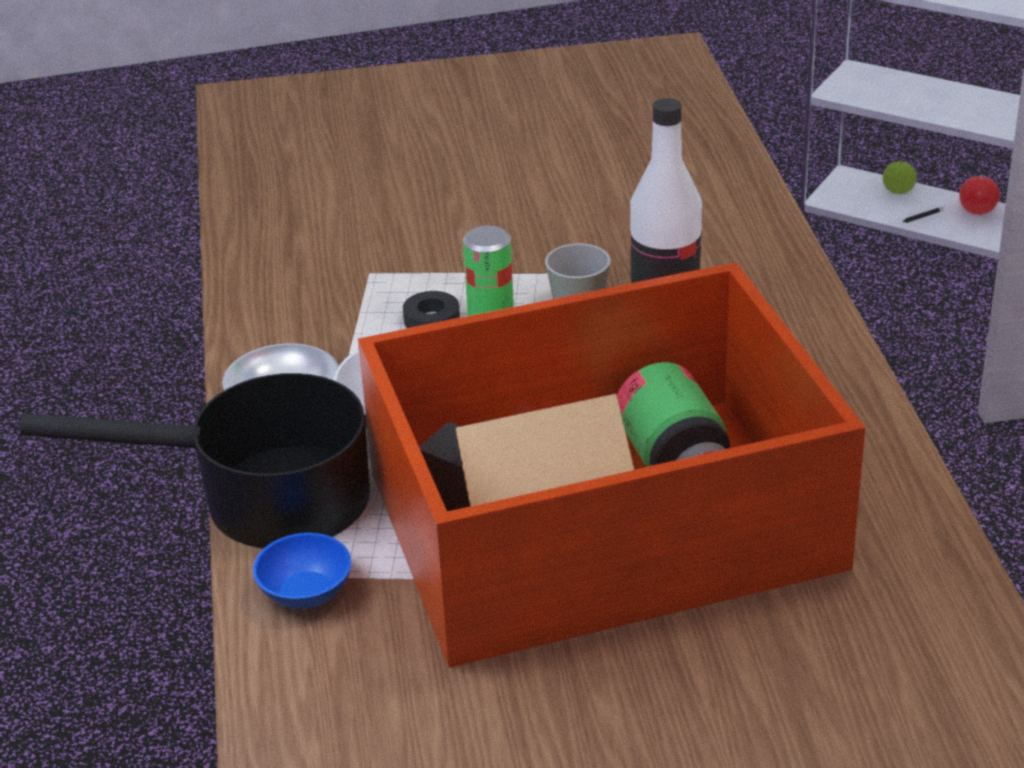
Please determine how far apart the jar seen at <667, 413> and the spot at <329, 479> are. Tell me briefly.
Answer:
I'd say 0.34 m.
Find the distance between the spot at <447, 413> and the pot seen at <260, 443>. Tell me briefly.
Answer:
0.21 m or so.
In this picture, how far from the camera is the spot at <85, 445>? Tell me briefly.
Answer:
That's 3.26 m.
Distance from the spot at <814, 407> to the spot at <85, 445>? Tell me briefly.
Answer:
approx 1.86 m
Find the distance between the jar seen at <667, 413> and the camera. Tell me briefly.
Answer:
The jar seen at <667, 413> sits about 1.81 m away.
